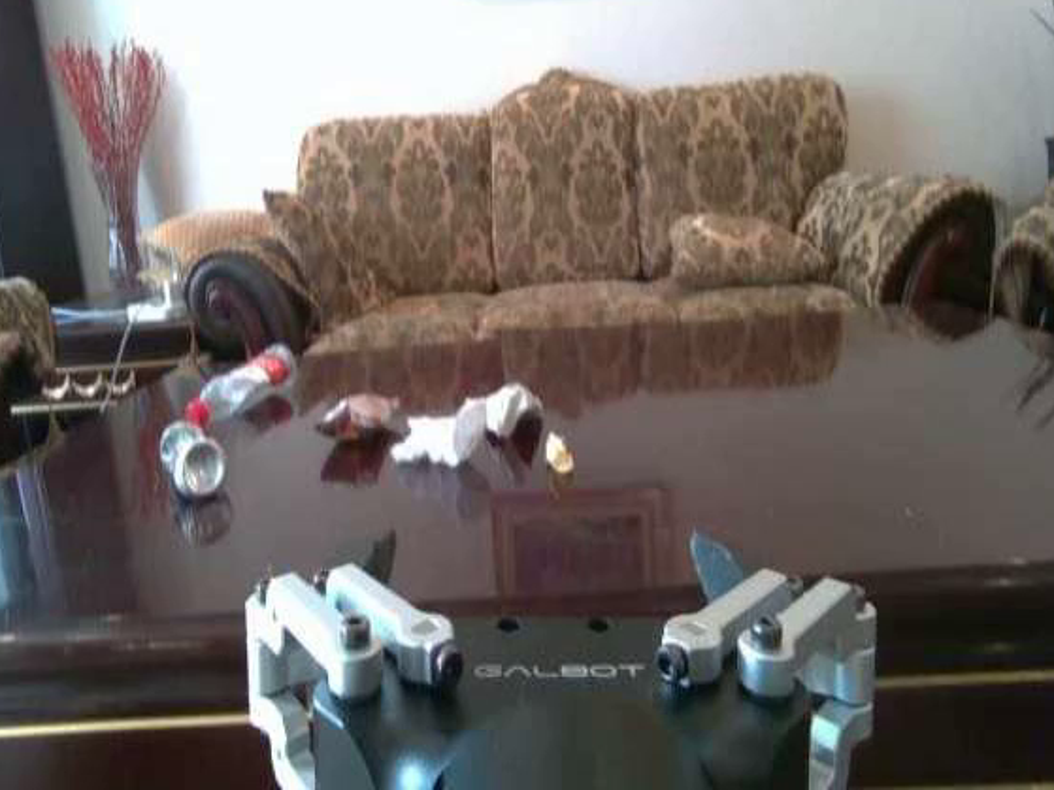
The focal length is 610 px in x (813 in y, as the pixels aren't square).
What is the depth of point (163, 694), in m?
0.557
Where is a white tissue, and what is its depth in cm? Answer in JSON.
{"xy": [440, 440], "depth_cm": 78.7}
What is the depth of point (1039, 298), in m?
1.476
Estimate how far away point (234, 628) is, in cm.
53.6
